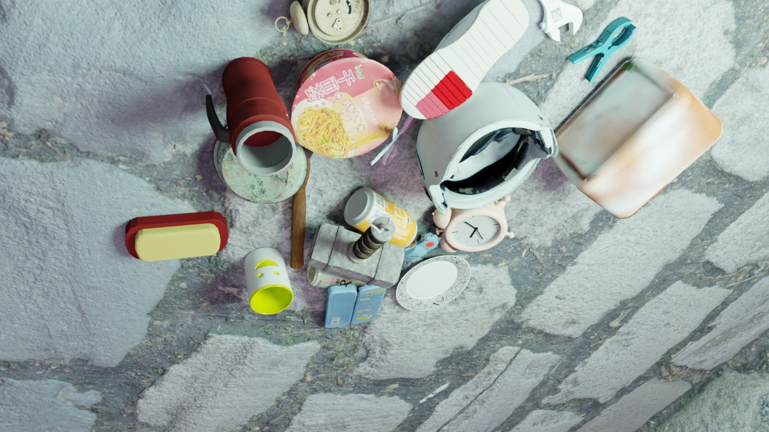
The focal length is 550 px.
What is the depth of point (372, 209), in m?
1.035
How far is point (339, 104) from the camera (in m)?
0.836
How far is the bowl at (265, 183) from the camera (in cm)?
89.9
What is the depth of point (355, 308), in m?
1.211
